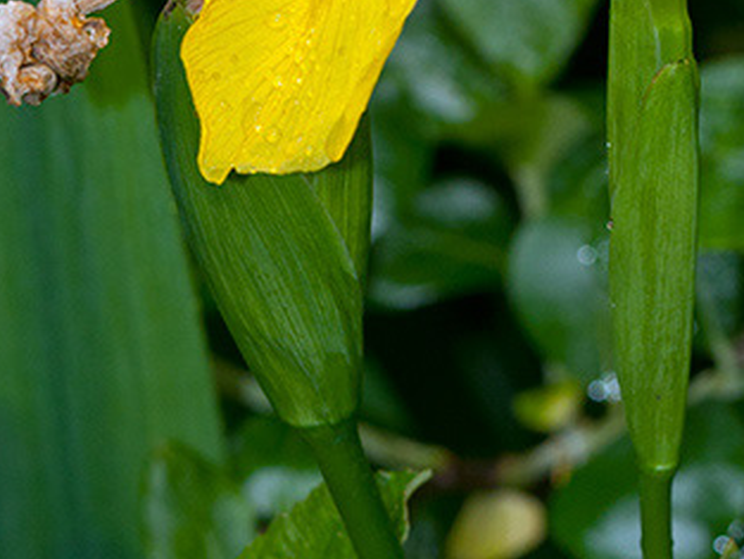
The physical length of the green bud sheath at (274,255) comes to roughly 46 millimeters.
Measured across, the green bud sheath at (274,255) comes to 18 millimeters.
Relative to the camera, the green bud sheath at (274,255) sits at a depth of 312 millimeters.
The green flower stem at (652,265) lies at a distance from the green bud sheath at (274,255) of about 42 millimeters.
